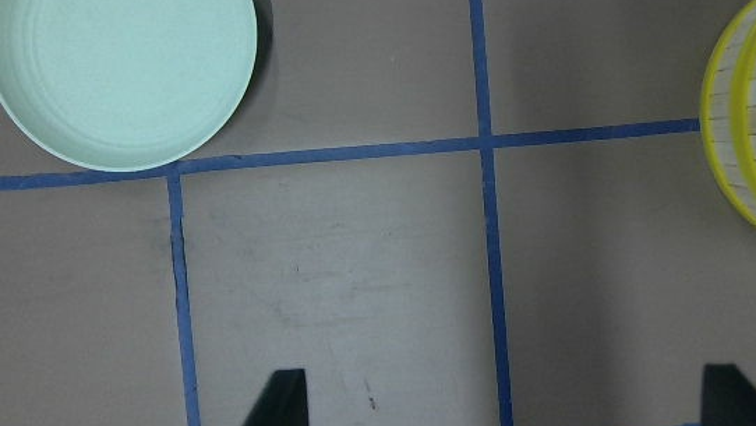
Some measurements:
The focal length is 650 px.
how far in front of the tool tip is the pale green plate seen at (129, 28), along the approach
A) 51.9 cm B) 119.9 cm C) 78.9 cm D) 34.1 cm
D
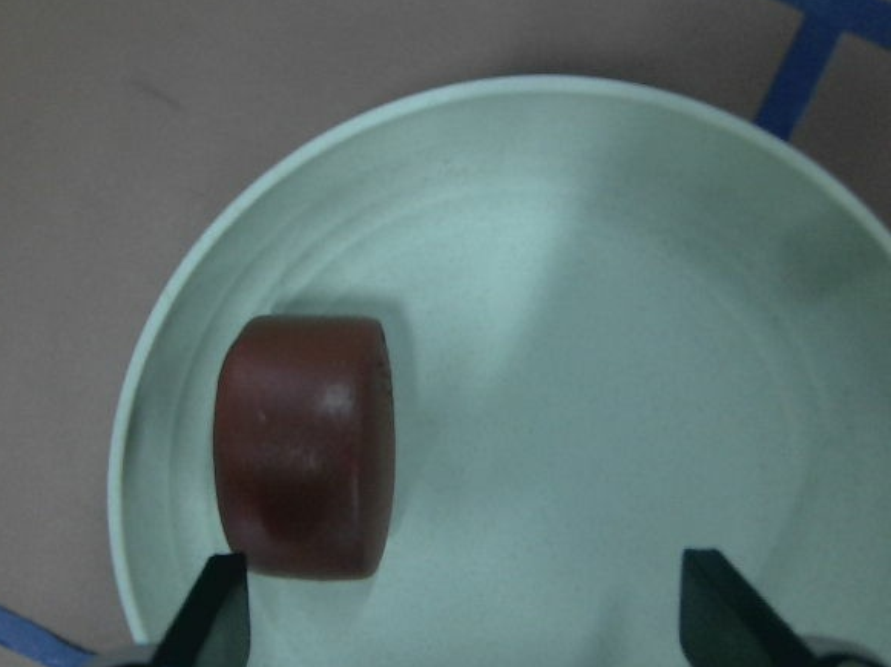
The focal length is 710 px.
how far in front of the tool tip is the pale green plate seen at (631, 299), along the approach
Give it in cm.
2.1 cm
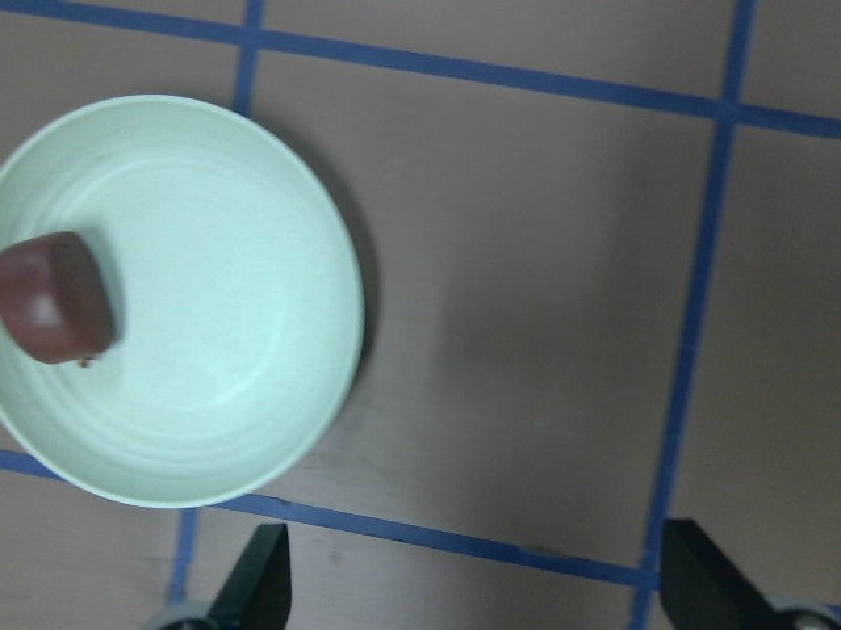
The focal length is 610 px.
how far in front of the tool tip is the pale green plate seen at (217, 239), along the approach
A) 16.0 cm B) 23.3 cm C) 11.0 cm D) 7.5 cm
A
